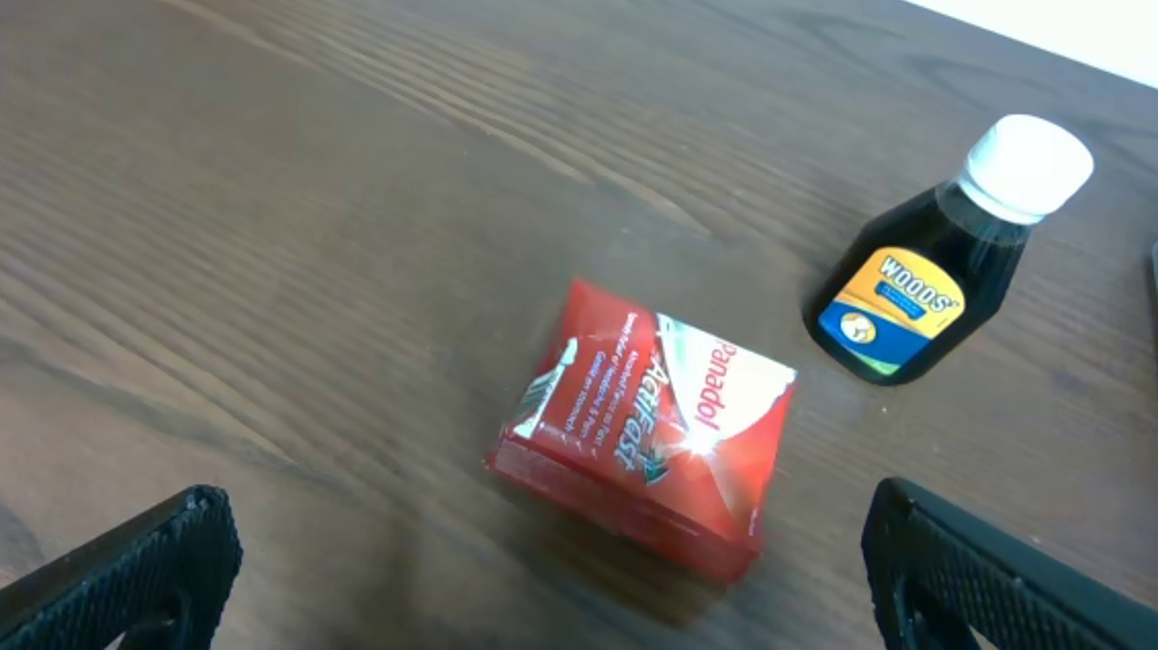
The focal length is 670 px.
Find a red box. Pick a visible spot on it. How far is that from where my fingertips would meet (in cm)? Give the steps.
Where the fingertips would meet: at (528, 517), depth ≈ 9.5 cm
Red box: at (641, 434), depth ≈ 20.3 cm
Forward = object depth − fingertip depth = 20.3 − 9.5 = 10.8 cm
Right of the fingertips ≈ 3.3 cm
Down from the fingertips ≈ 1.3 cm
Straight-line distance = √(forward² + right² + down²) = √(10.8² + 3.3² + 1.3²) = 11.4 cm
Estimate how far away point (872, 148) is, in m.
0.38
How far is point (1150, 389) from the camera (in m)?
0.29
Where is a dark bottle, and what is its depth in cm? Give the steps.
Position in the image: (913, 291)
Edge pixels: (840, 359), (1065, 133)
Apparent span = √((1065 − 840)² + (359 − 133)²) = 319 px
Real span ≈ 10.9 cm
Distance = focal length × real span / apparent span = 670 × 10.9 / 319 = 22.9 cm
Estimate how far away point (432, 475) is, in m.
0.22
